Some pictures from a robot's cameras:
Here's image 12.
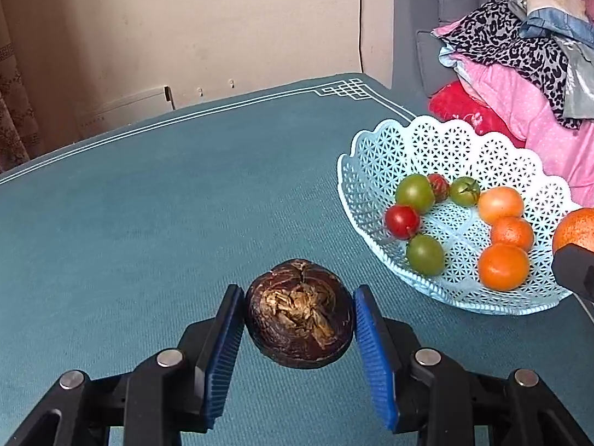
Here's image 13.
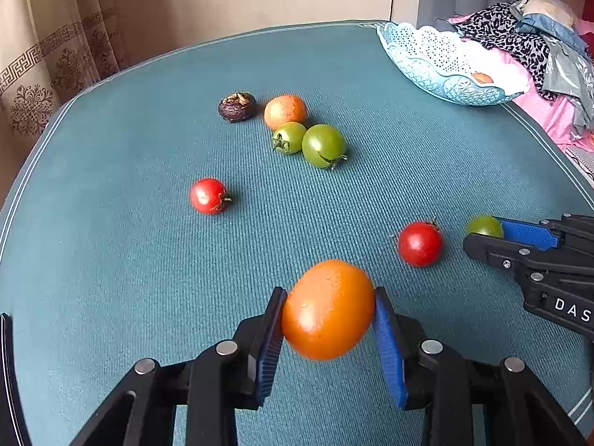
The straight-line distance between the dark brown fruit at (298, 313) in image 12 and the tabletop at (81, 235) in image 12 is 280 mm.
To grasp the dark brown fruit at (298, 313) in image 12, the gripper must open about 37 mm.
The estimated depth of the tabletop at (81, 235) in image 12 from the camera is 285 mm.
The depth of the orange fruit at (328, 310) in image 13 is 97 mm.
